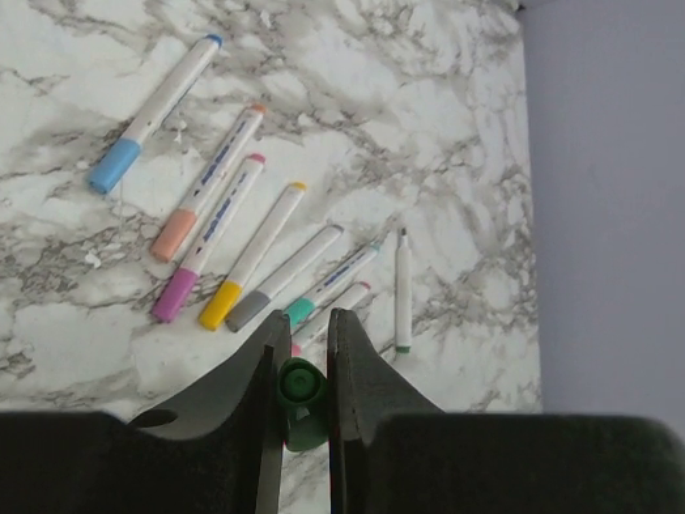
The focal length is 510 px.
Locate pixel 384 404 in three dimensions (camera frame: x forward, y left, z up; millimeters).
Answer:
(80, -7, -23)

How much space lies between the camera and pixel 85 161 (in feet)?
0.830

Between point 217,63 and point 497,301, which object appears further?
point 497,301

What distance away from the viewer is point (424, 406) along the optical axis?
8.2cm

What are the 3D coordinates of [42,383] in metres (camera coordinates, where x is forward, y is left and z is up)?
(0.234, 0.140, -0.059)

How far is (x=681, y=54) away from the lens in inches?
25.93

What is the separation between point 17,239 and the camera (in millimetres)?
228

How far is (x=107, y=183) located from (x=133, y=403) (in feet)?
0.378

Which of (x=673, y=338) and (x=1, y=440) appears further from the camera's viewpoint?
(x=673, y=338)

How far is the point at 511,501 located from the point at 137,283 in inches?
10.64

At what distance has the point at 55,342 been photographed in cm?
23.9

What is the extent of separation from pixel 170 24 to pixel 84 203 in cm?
11.9

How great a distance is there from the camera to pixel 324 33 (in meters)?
0.399

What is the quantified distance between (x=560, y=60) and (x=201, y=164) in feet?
2.105

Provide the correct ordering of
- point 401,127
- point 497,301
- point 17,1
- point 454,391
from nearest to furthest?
point 17,1, point 401,127, point 454,391, point 497,301

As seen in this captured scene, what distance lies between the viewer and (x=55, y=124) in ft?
0.795

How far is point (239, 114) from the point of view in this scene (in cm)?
33.1

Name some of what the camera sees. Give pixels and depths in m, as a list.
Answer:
- smooth marble-patterned tabletop (32, 55): 0.235 m
- glossy green cap (298, 386): 0.120 m
